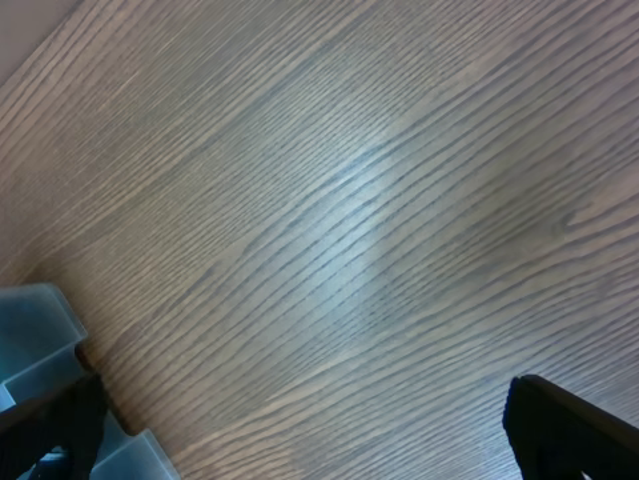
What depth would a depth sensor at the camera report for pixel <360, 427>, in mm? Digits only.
357
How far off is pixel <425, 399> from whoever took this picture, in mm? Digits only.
344
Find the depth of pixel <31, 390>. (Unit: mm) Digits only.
327
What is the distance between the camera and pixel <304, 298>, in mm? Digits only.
355
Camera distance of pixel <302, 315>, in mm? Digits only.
357
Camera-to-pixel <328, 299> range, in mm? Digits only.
351
